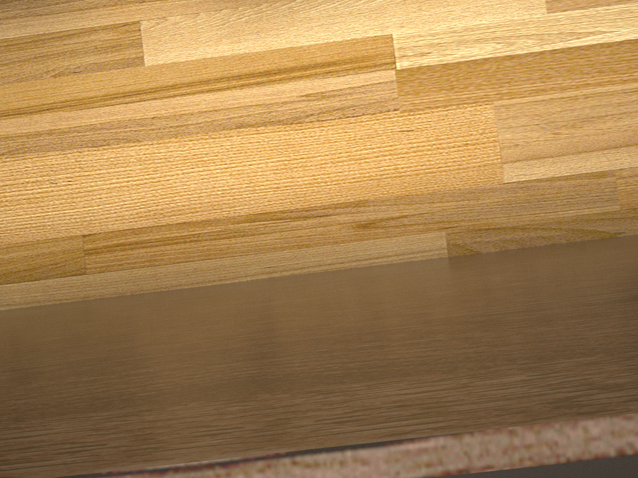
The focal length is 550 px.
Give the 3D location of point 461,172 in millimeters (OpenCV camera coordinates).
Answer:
(323, -97, 1245)

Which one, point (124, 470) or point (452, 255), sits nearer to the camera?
point (124, 470)

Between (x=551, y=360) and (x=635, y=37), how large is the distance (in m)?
1.15

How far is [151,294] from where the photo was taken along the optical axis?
3.93 ft

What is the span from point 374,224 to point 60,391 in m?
0.88

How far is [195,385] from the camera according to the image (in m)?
0.41

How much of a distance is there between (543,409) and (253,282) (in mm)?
951

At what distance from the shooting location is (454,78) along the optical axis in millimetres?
1248

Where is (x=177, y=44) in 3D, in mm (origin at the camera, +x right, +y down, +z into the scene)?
(-325, -393, 1266)

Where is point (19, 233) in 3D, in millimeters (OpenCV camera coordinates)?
(-691, 40, 1272)

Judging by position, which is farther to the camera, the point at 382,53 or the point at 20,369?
the point at 382,53

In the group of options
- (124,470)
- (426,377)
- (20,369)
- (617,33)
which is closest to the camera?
(124,470)

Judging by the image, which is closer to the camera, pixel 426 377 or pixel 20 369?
pixel 426 377

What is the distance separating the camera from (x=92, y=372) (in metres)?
0.50

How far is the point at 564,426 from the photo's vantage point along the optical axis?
0.87ft

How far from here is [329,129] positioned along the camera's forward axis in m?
1.25

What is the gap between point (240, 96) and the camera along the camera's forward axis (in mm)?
1261

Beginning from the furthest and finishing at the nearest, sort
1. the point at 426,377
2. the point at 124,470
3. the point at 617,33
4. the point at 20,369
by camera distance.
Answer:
the point at 617,33
the point at 20,369
the point at 426,377
the point at 124,470

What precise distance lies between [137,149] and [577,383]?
113cm

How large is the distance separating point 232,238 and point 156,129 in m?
0.31

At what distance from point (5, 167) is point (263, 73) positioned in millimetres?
636

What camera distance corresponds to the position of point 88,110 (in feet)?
4.17

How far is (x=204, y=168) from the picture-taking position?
4.14 feet
